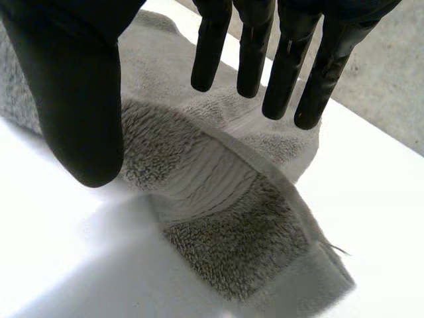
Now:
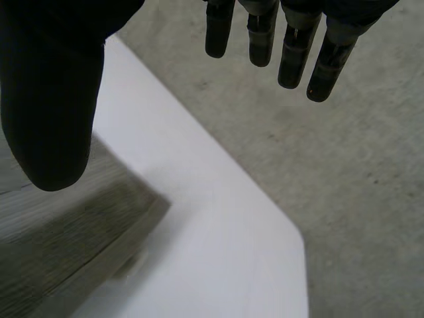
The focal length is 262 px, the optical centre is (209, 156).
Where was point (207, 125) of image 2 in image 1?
[366, 114]
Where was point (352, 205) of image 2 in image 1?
out of view
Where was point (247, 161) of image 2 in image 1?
out of view
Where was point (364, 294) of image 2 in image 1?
out of view
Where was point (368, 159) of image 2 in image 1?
out of view
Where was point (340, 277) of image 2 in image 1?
out of view
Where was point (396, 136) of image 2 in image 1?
out of view
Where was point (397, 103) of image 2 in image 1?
out of view
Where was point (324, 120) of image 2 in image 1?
out of view
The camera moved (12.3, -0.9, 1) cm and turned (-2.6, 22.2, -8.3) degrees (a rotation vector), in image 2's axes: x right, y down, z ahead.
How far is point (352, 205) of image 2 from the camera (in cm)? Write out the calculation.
Same point in image 1: out of view, so can't triangulate
Depth ≈ 59.6 cm
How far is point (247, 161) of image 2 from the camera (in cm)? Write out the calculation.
Same point in image 1: out of view, so can't triangulate
Depth ≈ 64.3 cm
